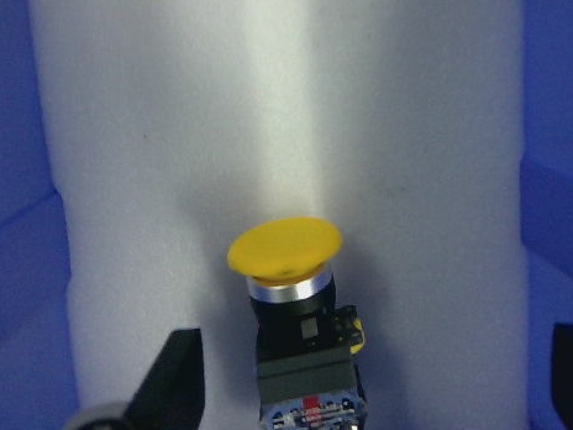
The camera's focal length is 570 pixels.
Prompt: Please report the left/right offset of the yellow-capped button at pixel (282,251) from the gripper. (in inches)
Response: left by 1.1 inches

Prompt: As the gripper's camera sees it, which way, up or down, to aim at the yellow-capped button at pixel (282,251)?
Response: up

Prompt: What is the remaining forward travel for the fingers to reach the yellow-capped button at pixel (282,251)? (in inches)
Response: 1.3 inches

